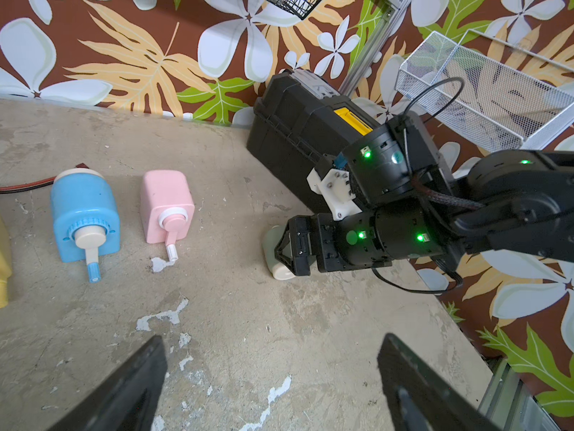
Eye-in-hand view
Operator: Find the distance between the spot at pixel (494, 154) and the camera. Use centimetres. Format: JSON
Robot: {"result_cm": 21.6}
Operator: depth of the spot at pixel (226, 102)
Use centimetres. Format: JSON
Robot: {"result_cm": 60.4}
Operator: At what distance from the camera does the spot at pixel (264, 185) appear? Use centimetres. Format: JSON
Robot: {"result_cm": 52.9}
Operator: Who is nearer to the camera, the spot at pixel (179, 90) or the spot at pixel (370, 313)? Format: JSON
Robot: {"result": "spot at pixel (370, 313)"}
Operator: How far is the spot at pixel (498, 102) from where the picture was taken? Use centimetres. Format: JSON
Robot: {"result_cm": 50.9}
